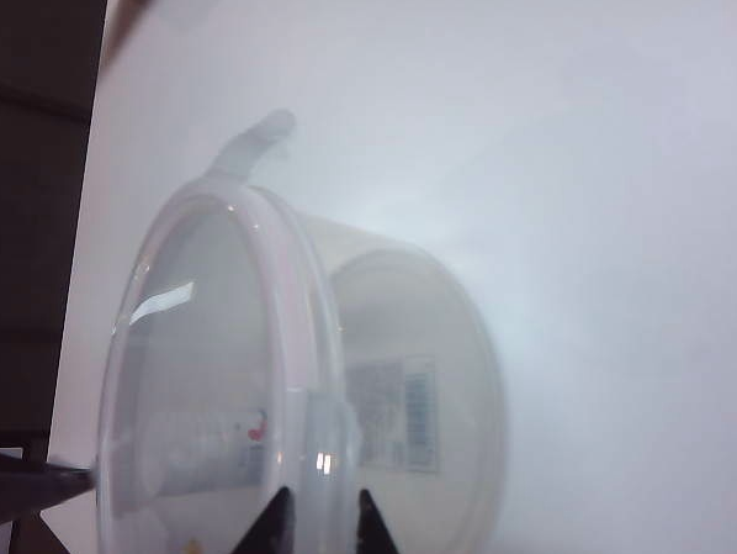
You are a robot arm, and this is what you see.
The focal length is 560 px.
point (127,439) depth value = 9.2 in.
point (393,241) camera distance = 9.2 in.
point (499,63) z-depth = 7.9 in.
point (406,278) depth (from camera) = 8.8 in.
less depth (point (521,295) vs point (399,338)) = Point (521,295).
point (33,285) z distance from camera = 99.3 in.
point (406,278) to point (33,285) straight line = 108.3 in.
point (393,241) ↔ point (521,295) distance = 2.7 in.
